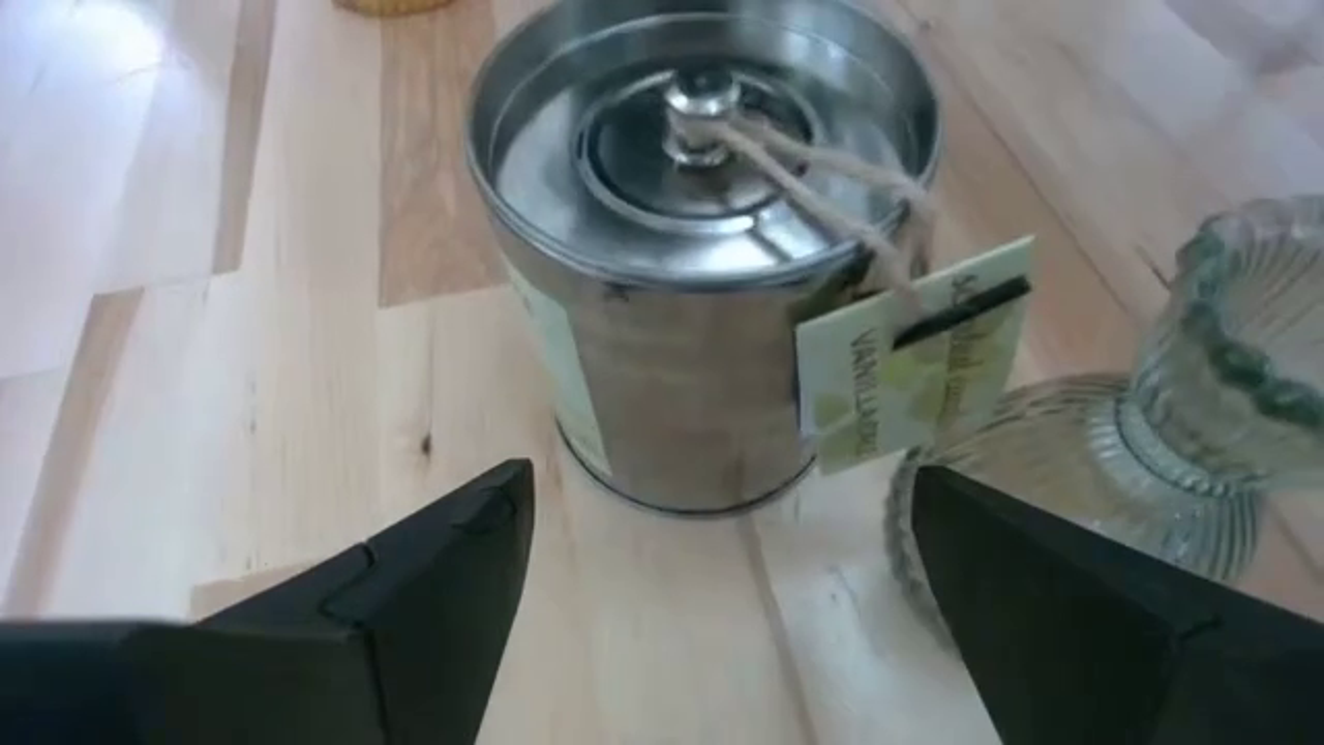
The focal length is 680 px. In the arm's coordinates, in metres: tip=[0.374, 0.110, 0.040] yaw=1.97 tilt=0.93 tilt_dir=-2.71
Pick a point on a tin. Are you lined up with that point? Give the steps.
Tin: at (694, 247)
Going straight down, the gripper lands at: (726, 583)
Error right in the picture ~ -0.006 m
Error up in the picture ~ 0.023 m
Picture right, in the arm's axes = (cos(yaw), sin(yaw)) = (cos(1.97), sin(1.97)) = (-0.389, 0.921)
Picture up, in the arm's axes = (-sin(yaw), cos(yaw)) = (-0.921, -0.389)
Move = error right * picture right + error up * picture up = -0.006 * (-0.389, 0.921) + 0.023 * (-0.921, -0.389) = (-0.019, -0.014) m
Goal = tip + move = (0.374, 0.110) + (-0.019, -0.014) = (0.355, 0.096) m
Length of the move = sqrt((-0.019)**2 + (-0.014)**2) = 0.024 m
Lined up (within 0.02 m)? 0.024 >= 0.02, so no
